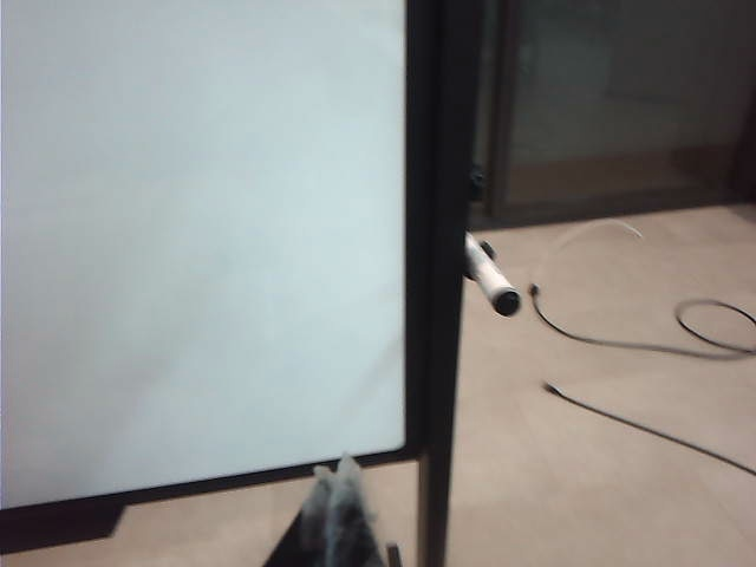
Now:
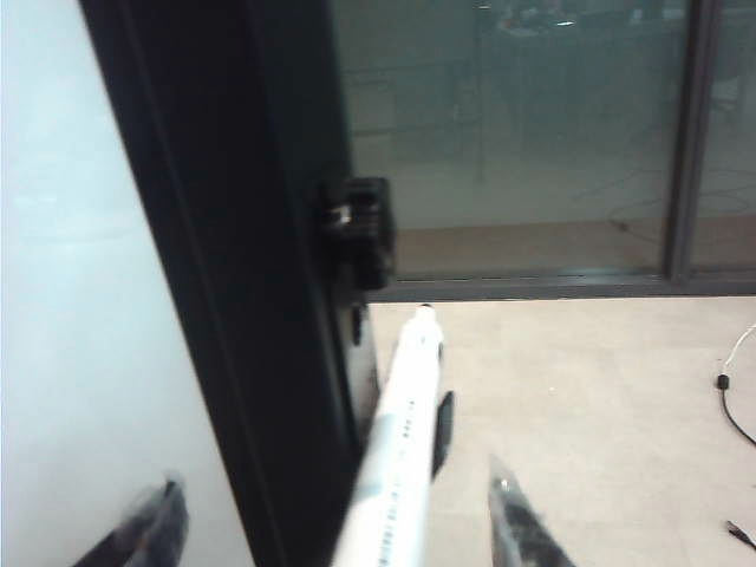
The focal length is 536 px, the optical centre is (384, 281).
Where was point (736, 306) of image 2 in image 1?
[538, 233]
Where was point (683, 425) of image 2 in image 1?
[509, 324]
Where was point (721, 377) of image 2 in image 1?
[531, 287]
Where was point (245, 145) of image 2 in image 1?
[460, 146]
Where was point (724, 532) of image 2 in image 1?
[542, 389]
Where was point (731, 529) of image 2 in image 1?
[546, 387]
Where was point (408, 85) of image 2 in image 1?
hidden
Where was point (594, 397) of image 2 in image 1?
hidden
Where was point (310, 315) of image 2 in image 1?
[465, 197]
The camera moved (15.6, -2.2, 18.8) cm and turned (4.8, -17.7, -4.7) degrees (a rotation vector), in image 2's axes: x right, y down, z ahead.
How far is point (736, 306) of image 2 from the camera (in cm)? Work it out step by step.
In image 1: (538, 233)
Lens distortion: small
Without the rotation = (538, 233) rotated by (-4.8, 17.7, 4.7) degrees = (743, 297)
Parallax in y = 297 - 306 = -9 px, too small to triangulate
Depth ≈ 170.5 cm
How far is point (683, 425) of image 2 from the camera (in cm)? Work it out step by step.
In image 1: (509, 324)
Lens distortion: small
Without the rotation = (509, 324) rotated by (-4.8, 17.7, 4.7) degrees = (700, 398)
Parallax in y = 398 - 425 = -27 px
Pixels from centre = 398 - 281 = 117 px
Depth = (focal length · move down - pixels from centre · move ahead) / parallax = (536 · (-2.2) - 117 · 18.8) / (-27) = (-1179.2 - 2199.6) / (-27) = -3378.8 / (-27) = 125.1 cm
